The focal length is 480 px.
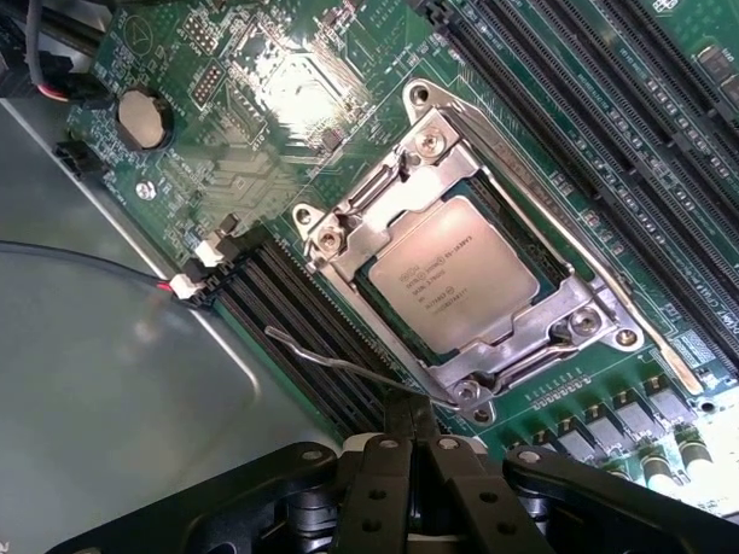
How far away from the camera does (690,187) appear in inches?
4.67

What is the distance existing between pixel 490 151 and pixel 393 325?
68 millimetres

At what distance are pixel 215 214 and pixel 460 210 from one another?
0.095 m

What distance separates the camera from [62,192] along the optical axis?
18.5 centimetres

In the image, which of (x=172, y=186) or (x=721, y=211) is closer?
(x=721, y=211)

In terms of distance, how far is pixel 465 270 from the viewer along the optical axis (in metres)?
0.146

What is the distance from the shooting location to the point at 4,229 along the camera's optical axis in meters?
0.160

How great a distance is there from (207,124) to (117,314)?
75 mm

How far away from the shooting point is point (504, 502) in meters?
0.082

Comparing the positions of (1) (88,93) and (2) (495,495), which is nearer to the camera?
(2) (495,495)

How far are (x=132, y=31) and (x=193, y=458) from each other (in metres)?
0.149

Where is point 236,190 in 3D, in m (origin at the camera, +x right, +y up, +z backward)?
(-0.048, 0.032, -0.173)

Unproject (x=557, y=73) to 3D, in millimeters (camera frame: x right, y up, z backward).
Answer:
(49, 53, -123)

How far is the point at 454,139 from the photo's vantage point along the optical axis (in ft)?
0.440

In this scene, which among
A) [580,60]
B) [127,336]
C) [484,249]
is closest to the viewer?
[580,60]

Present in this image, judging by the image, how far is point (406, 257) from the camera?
151 millimetres

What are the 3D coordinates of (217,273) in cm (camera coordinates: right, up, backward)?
(-5.5, 0.1, -17.4)

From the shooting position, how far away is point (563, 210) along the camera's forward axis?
0.444 feet

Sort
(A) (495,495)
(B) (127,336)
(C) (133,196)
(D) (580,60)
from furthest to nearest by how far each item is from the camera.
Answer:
(C) (133,196), (B) (127,336), (D) (580,60), (A) (495,495)

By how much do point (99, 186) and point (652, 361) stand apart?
0.214 m

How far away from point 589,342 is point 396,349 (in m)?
0.064

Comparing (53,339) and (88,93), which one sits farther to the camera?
(88,93)

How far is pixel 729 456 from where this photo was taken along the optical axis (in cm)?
14.5
